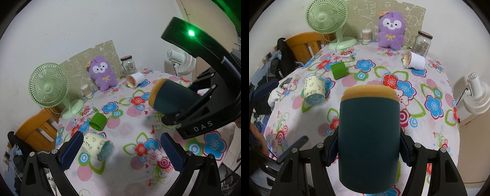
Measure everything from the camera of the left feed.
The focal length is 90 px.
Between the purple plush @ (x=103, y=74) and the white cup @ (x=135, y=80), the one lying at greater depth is the purple plush.
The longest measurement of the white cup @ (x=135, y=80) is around 9.6 centimeters.
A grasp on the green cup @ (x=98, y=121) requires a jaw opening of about 5.3 centimeters.
